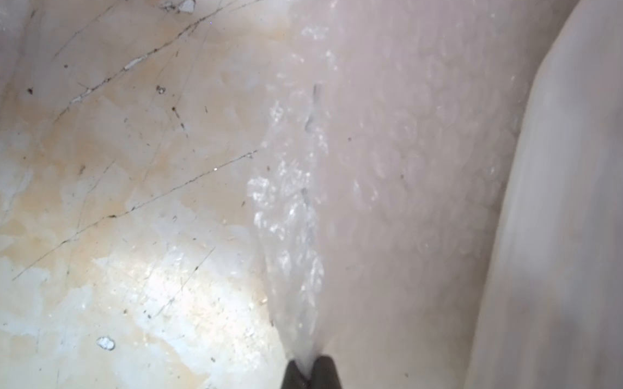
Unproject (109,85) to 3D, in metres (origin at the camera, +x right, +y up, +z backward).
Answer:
(-0.090, 0.045, -0.159)

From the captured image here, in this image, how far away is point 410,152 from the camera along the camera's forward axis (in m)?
0.154

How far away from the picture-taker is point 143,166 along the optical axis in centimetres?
15.9

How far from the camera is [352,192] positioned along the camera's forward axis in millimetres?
156

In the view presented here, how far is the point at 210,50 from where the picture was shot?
157 millimetres

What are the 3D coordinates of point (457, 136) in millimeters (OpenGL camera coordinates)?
(60, 23, -153)

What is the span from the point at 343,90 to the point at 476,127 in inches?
2.24

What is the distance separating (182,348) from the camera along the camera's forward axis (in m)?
0.161

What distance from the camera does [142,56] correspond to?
15.8 cm

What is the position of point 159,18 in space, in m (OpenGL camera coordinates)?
(-0.067, 0.073, -0.158)

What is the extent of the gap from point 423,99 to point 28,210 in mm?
179

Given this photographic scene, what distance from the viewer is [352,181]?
156mm

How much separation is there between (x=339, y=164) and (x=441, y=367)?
0.090 metres

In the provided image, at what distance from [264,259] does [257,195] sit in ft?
0.084

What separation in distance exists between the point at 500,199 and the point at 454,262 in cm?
3.1

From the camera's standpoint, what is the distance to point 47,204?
0.528ft

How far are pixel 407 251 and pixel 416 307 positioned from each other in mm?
22

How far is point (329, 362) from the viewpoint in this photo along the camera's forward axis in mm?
92
